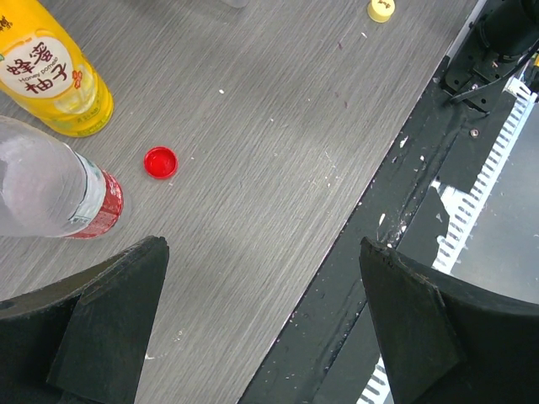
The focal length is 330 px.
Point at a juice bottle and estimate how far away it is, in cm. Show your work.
Pixel: (47, 76)
Endpoints: (13, 98), (74, 43)
Size in the image = √((74 - 13)² + (98 - 43)²) = 82 px
Physical size ≈ 6.0 cm
Depth = focal length · physical size / size in the image = 330 · 6.0 / 82 = 24.1 cm
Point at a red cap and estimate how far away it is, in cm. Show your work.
Pixel: (160, 160)
Endpoints: (153, 148), (168, 177)
Size in the image = √((168 - 153)² + (177 - 148)²) = 33 px
Physical size ≈ 3.2 cm
Depth = focal length · physical size / size in the image = 330 · 3.2 / 33 = 32.0 cm
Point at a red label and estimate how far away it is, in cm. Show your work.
Pixel: (109, 214)
Endpoints: (87, 238), (117, 181)
Size in the image = √((117 - 87)² + (238 - 181)²) = 64 px
Physical size ≈ 5.0 cm
Depth = focal length · physical size / size in the image = 330 · 5.0 / 64 = 25.8 cm
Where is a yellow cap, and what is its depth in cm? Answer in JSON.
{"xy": [375, 12], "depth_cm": 38.6}
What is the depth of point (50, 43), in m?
0.218
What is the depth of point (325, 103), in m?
0.371
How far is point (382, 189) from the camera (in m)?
0.366
